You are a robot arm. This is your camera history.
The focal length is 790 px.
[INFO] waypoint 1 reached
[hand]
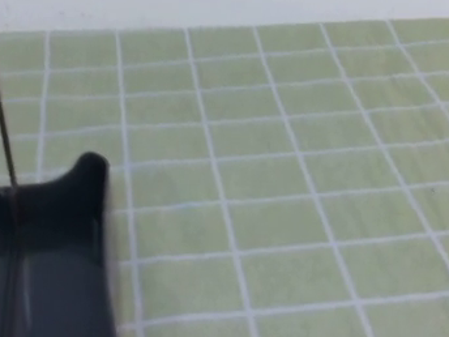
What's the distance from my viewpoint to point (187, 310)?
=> around 35.9cm
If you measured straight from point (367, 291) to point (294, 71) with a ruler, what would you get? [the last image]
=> around 20.7cm
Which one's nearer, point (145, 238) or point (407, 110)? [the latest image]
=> point (145, 238)
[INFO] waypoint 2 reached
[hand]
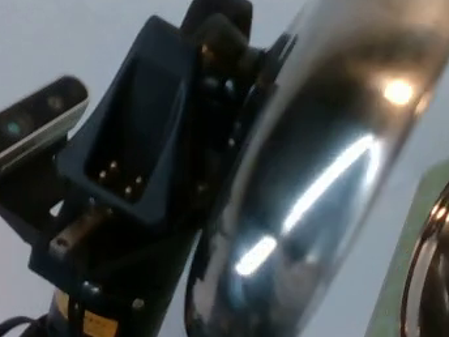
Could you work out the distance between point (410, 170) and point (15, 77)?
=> around 48.6cm
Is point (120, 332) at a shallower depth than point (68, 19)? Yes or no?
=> yes
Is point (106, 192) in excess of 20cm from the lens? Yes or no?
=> yes
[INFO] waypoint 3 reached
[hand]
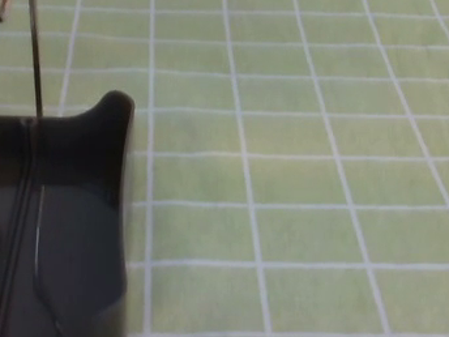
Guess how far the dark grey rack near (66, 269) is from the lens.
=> around 34.3cm
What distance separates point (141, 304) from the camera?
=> around 33.1cm
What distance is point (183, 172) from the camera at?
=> around 40.2cm
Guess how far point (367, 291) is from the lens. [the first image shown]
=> around 37.3cm
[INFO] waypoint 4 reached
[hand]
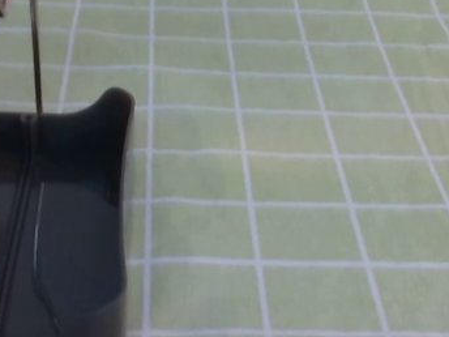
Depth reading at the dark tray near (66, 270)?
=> around 34.2cm
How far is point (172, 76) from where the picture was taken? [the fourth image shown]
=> around 46.7cm
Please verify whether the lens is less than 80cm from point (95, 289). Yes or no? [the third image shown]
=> yes
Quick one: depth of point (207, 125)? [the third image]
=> around 43.5cm
